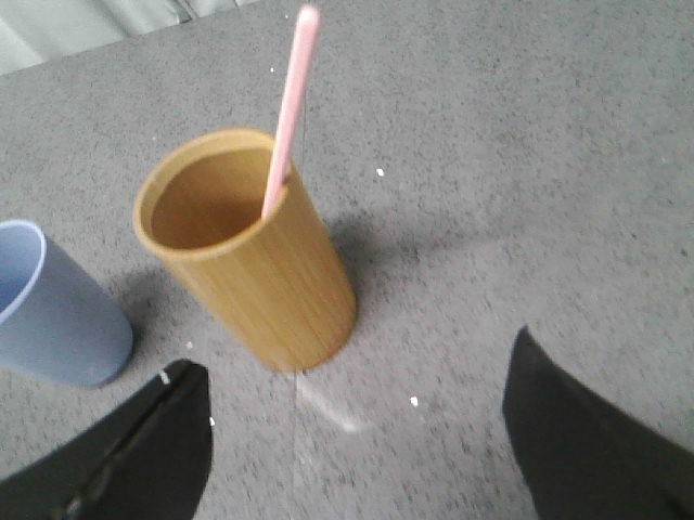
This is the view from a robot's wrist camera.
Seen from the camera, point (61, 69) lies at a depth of 65.9 centimetres.
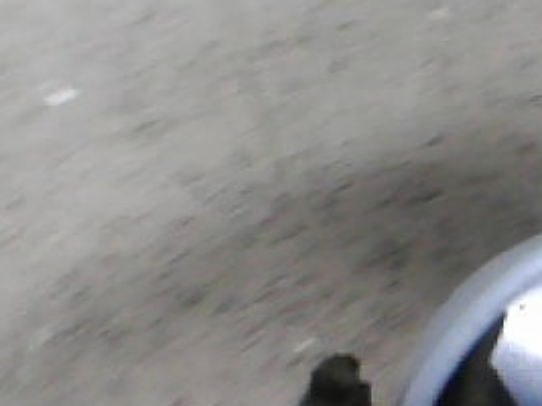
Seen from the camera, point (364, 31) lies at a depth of 25.9 centimetres.
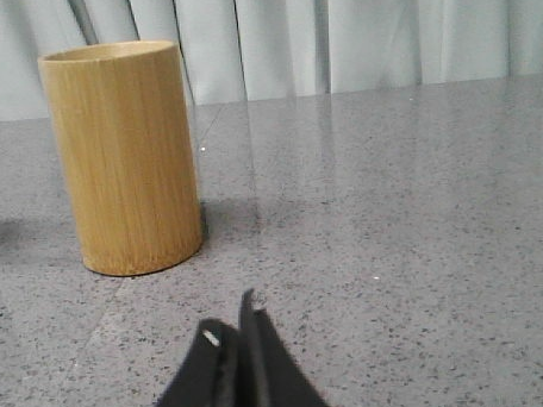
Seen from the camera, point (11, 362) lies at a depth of 28.3 centimetres.
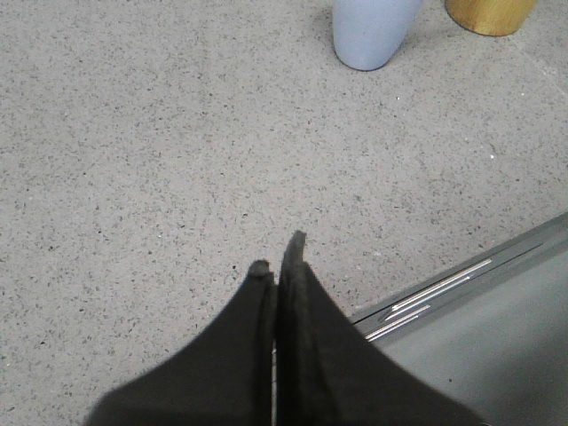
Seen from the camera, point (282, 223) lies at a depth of 32.7 centimetres.
